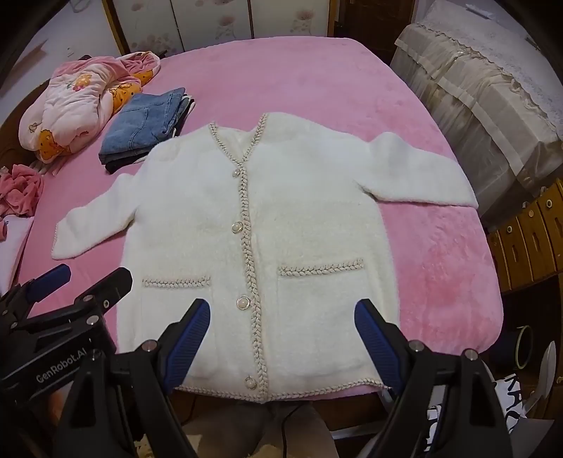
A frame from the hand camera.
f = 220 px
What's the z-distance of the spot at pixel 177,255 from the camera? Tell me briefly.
Roughly 14.8 inches.
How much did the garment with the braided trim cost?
The photo doesn't show its price, so I can't tell.
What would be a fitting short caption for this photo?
Robot gripper over a spread-out cardigan
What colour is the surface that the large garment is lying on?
Pink
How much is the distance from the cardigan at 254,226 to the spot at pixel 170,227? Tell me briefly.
6.9 inches or so.
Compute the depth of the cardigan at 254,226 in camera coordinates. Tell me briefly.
About 15.5 inches from the camera.
